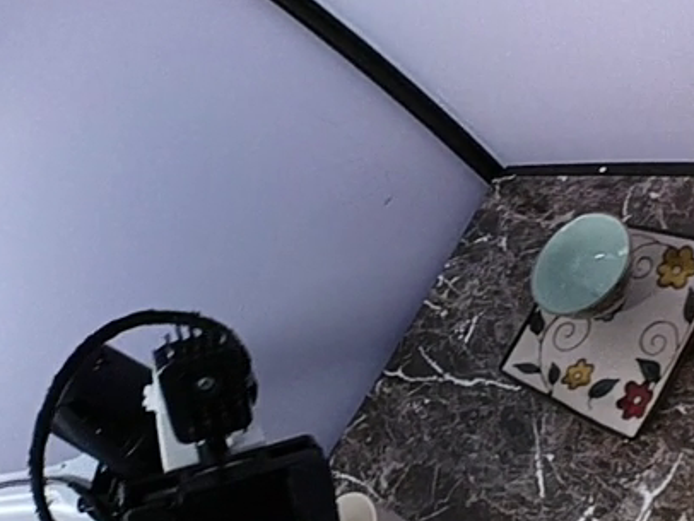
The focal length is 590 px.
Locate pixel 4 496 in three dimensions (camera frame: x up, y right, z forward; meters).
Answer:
(-0.189, -0.277, 0.391)

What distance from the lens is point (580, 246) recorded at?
0.586 m

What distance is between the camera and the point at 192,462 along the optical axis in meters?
0.265

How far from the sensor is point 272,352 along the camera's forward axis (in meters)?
0.819

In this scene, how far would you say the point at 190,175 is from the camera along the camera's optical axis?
2.476 ft

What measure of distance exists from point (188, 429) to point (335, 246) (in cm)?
62.8

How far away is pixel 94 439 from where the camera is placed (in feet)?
0.978

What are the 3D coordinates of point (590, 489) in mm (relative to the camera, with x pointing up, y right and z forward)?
(-200, 225, 473)

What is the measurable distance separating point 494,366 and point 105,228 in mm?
514

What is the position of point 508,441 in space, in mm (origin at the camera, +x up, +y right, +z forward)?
(-188, 174, 585)

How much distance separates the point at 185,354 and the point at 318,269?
62.7 cm

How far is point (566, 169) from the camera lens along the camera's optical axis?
780 mm

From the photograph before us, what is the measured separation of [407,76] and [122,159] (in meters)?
0.432

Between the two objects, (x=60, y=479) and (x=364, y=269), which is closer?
(x=60, y=479)

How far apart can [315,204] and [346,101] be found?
0.161 meters

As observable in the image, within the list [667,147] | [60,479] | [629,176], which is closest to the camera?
[60,479]

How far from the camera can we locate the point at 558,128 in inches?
29.21

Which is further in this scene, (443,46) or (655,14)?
(443,46)

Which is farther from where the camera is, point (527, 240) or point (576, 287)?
point (527, 240)

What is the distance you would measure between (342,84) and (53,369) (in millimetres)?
571

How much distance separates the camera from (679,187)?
58.4cm

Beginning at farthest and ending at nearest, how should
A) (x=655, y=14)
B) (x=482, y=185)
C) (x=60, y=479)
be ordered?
(x=482, y=185) > (x=655, y=14) > (x=60, y=479)

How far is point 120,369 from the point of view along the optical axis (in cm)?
30.7
